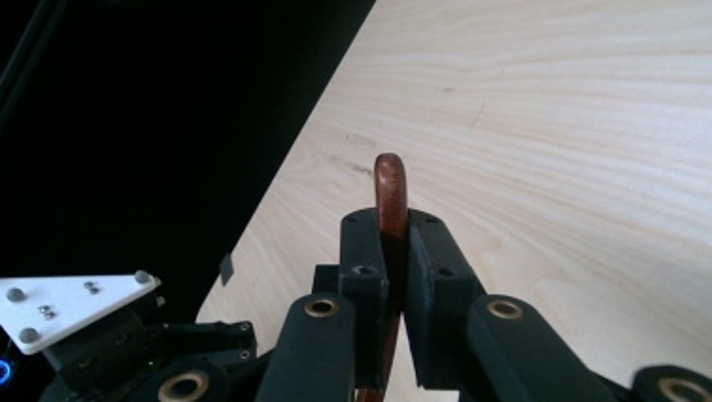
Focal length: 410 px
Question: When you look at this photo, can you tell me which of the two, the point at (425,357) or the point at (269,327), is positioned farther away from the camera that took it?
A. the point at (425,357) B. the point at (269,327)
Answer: B

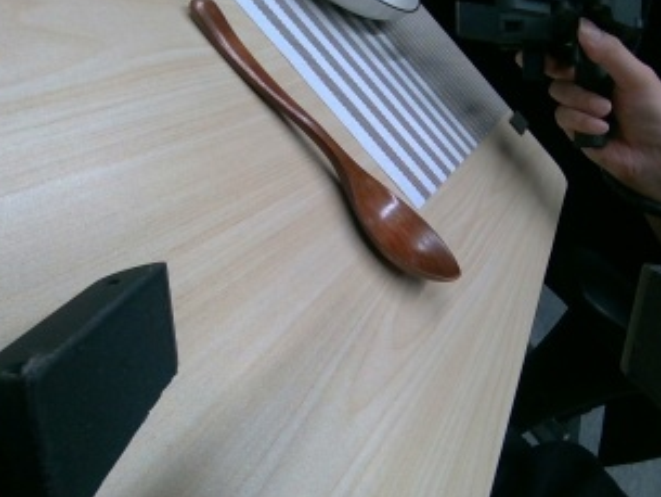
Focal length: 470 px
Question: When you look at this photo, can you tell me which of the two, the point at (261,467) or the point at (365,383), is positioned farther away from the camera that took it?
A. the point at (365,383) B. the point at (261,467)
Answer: A

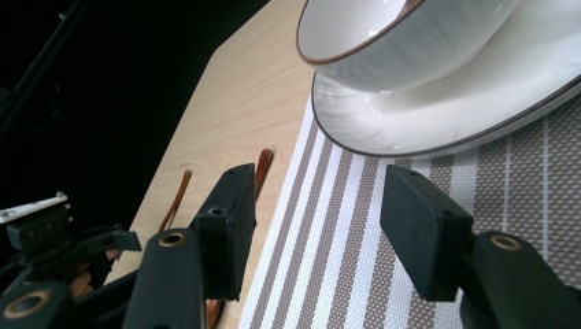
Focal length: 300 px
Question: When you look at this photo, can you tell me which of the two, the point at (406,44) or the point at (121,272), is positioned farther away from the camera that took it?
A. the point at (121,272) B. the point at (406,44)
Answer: A

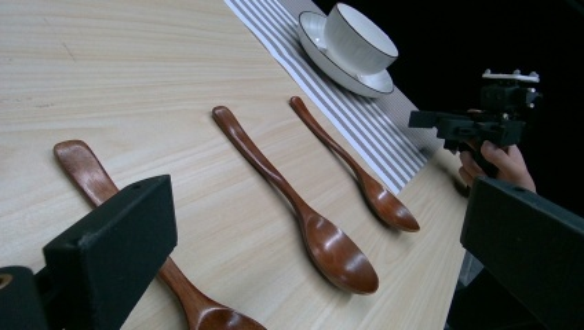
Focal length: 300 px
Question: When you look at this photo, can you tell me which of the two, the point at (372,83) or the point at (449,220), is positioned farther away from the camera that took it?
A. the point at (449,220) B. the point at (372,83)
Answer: B

